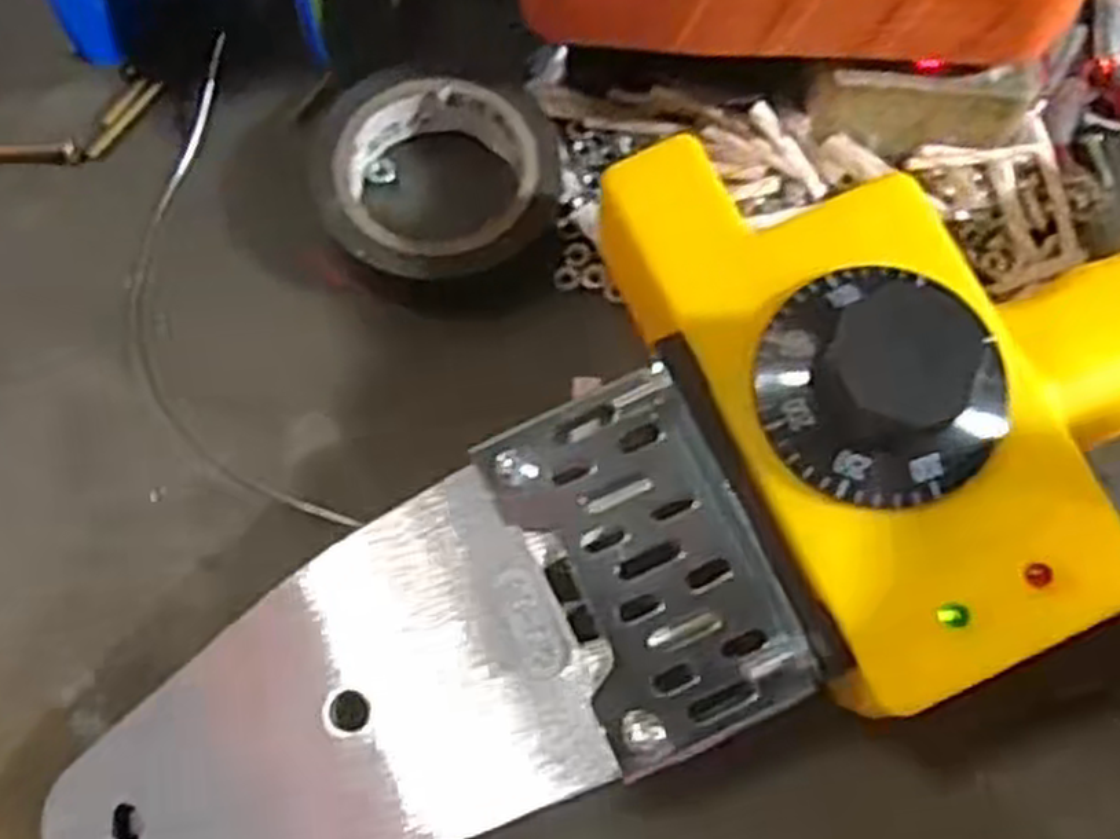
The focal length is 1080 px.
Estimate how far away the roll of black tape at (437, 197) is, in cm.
27.6
